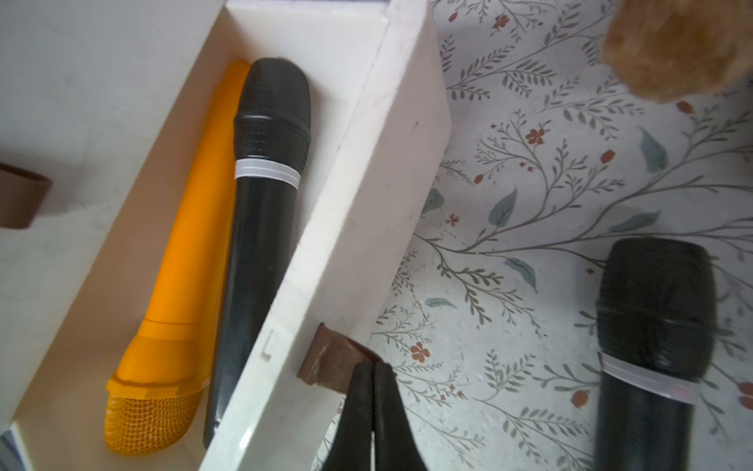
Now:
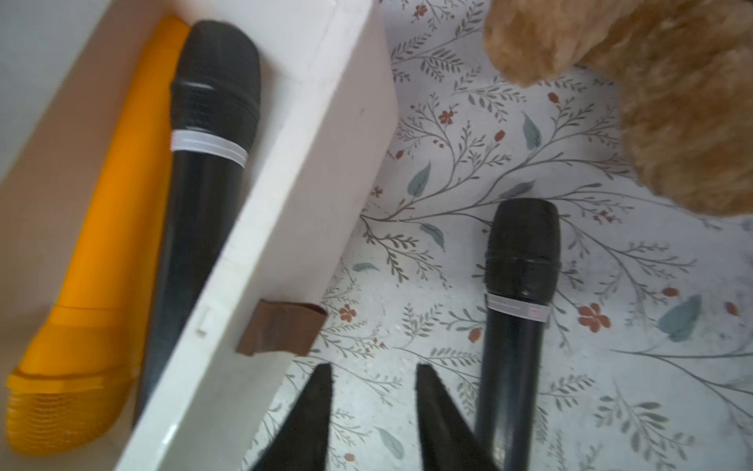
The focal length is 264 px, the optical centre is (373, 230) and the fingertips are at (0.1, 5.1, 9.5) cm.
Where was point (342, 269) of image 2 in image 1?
[414, 303]
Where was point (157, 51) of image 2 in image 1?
[225, 92]
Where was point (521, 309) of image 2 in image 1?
[657, 384]
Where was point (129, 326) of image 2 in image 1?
[200, 340]
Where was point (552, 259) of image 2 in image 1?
[704, 322]
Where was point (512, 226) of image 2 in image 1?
[640, 274]
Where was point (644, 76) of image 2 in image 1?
out of view
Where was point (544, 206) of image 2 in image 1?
[689, 251]
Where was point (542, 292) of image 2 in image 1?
[690, 364]
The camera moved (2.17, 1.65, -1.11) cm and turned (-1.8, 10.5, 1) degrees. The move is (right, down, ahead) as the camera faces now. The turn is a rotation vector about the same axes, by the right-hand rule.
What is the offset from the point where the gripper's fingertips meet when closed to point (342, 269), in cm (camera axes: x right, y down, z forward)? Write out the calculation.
Match in image 1: (414, 303)
Lens distortion: small
Corrected for the turn = (414, 303) rotated by (1.8, -10.5, -1) degrees = (366, 293)
Parallax in x = 366 − 342 = 24 px
Pixels from centre = 366 − 373 = -7 px
Depth = (focal length × move right − pixels from centre × move ahead) ÷ parallax = (264 × 2.17 − (-7) × (-1.11)) ÷ 24 = (572.88 − 7.77) ÷ 24 = 565.11 ÷ 24 = 23.5 cm
Right of the camera ≈ -2.7 cm
Down from the camera ≈ 3.2 cm
Offset = (right, down, depth) − fingertips = (-2.7, 3.2, 23.5) − (0.1, 5.1, 9.5) = (-2.8, -1.9, 14.0) cm
Between the fingers? no
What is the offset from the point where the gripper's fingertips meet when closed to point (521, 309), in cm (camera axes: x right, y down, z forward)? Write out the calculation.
Match in image 1: (657, 384)
Lens distortion: small
Corrected for the turn = (657, 384) rotated by (1.8, -10.5, -1) degrees = (568, 347)
Parallax in x = 568 − 521 = 47 px
Pixels from centre = 568 − 373 = 195 px
Depth = (focal length × move right − pixels from centre × move ahead) ÷ parallax = (264 × 2.17 − 195 × (-1.11)) ÷ 47 = (572.88 − (-216.45)) ÷ 47 = 789.33 ÷ 47 = 16.8 cm
Right of the camera ≈ 9.4 cm
Down from the camera ≈ 4.7 cm
Offset = (right, down, depth) − fingertips = (9.4, 4.7, 16.8) − (0.1, 5.1, 9.5) = (9.3, -0.4, 7.3) cm
Between the fingers? no
